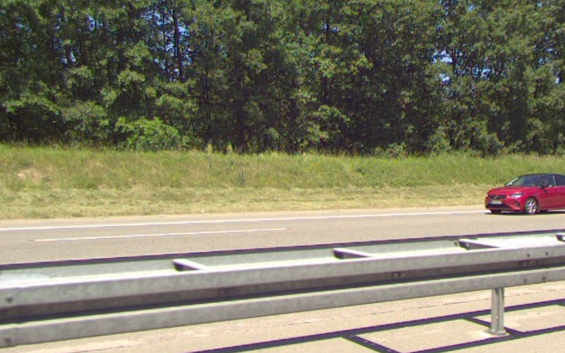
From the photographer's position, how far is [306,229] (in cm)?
1488

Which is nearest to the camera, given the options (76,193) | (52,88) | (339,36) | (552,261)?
(552,261)

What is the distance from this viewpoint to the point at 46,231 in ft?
48.3

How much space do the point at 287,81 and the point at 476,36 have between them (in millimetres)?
14868

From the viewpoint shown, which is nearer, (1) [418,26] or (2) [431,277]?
(2) [431,277]

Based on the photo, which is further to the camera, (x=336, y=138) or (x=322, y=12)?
(x=336, y=138)

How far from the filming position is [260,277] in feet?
13.0

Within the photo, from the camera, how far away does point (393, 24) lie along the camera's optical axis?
44.6 meters

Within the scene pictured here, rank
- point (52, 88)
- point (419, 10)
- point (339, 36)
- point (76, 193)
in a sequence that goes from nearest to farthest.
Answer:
point (76, 193) < point (52, 88) < point (419, 10) < point (339, 36)

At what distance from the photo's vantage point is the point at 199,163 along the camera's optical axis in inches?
1081

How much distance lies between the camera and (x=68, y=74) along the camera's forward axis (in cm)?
3583

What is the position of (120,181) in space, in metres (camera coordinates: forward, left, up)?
(24.64, 6.05, -0.15)

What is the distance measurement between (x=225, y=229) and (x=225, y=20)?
2613cm

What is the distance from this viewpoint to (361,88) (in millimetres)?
46179

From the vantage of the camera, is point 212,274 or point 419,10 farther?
point 419,10

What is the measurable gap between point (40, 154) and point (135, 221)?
9071 mm

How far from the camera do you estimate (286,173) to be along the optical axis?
28.7m

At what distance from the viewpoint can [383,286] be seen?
14.8 feet

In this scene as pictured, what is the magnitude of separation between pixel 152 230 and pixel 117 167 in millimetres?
11111

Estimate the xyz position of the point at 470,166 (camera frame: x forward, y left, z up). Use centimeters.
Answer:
(3414, -984, 53)

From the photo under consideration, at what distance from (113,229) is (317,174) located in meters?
15.1

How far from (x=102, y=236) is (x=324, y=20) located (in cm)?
4044

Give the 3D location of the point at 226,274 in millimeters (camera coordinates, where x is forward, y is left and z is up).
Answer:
(3877, 327, -554)
